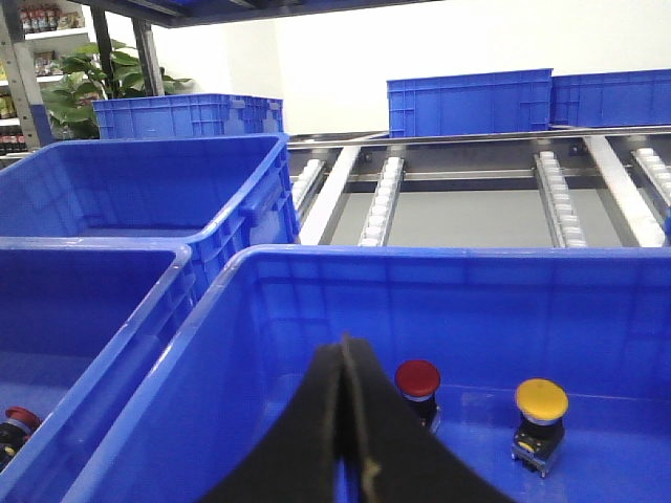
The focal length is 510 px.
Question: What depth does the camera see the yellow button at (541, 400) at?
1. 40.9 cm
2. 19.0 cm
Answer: 1

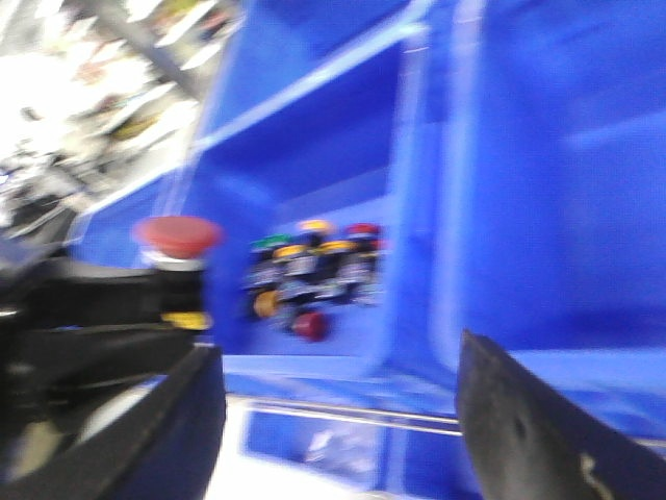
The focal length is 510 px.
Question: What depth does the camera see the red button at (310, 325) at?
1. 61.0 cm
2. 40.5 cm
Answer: 1

